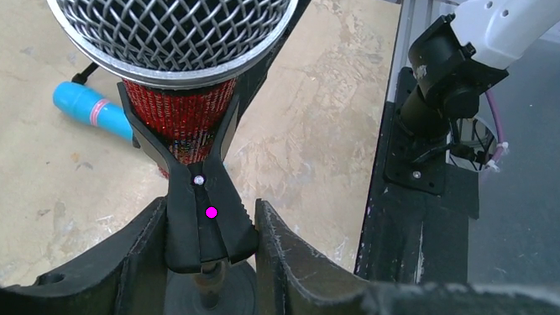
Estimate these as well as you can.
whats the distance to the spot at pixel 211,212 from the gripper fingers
2.0cm
